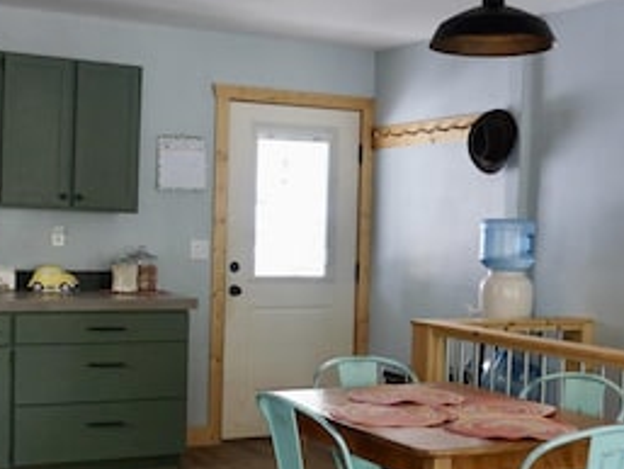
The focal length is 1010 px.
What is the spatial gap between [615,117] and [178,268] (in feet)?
8.29

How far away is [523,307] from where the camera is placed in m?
4.68

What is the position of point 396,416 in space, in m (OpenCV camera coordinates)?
(0.25, 0.55, 3.02)

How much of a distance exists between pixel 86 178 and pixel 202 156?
815 millimetres

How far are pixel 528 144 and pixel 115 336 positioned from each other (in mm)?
2302

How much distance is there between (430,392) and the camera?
3472 millimetres

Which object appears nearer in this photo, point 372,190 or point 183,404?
point 183,404

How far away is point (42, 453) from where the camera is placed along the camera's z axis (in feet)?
15.8

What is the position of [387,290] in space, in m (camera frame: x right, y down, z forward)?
(0.46, 0.35, 6.21)

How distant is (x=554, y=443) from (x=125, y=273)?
3.38 metres

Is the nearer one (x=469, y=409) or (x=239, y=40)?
(x=469, y=409)

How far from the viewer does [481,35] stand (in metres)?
3.04

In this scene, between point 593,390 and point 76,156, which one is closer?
point 593,390

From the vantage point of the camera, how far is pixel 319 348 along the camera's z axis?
20.5ft

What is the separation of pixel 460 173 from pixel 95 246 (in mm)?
2054

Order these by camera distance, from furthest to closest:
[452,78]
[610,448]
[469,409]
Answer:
[452,78] > [469,409] > [610,448]

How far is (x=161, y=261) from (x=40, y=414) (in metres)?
1.28

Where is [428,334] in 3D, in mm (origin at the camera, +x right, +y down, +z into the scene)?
(481, 415, 4202)

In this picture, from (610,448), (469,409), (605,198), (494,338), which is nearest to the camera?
(610,448)

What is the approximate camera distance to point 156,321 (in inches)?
201

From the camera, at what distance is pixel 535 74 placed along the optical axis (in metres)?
5.22

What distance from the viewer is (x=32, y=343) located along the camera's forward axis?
480 centimetres

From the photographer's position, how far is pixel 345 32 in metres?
5.85
